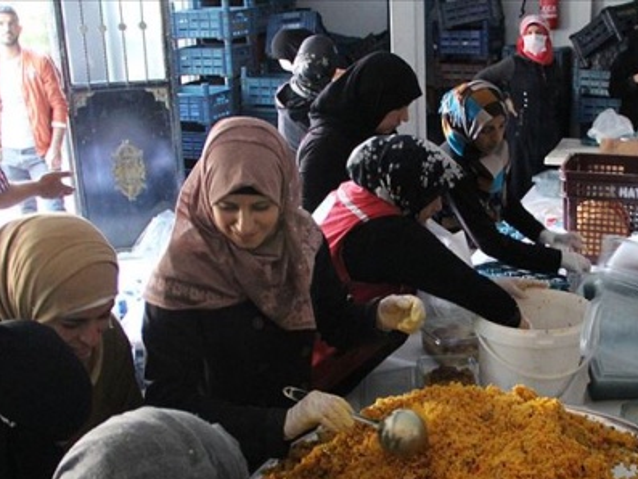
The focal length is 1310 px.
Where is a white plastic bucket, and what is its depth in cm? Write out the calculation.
Position in the image: (535, 344)
Edges: (482, 380), (587, 307)
Span in pixels = √((587 - 482)² + (380 - 307)²) = 128 px
Physical span ≈ 30.5 cm
Depth = focal length · physical span / span in pixels = 1310 · 30.5 / 128 = 312.1 cm
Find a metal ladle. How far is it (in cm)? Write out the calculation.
Position in the image: (388, 428)
Edges: (283, 389), (428, 442)
Span in pixels = √((428 - 283)² + (442 - 389)²) = 154 px
Physical span ≈ 32.1 cm
Depth = focal length · physical span / span in pixels = 1310 · 32.1 / 154 = 273.1 cm
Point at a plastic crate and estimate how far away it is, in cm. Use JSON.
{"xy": [637, 195], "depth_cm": 394.1}
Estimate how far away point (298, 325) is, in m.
3.086
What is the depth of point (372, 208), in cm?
337.5
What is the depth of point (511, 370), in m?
3.154
